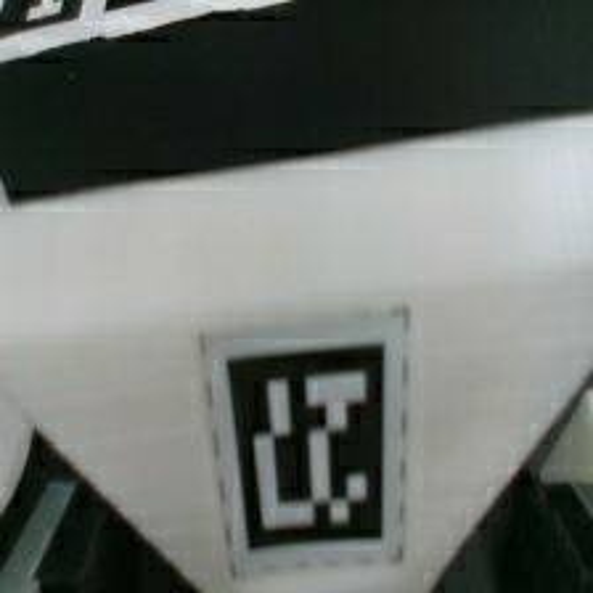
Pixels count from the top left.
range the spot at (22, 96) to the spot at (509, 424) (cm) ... 22.5
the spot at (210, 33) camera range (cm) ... 20.1
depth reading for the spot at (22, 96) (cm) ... 19.9
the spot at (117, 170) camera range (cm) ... 17.7
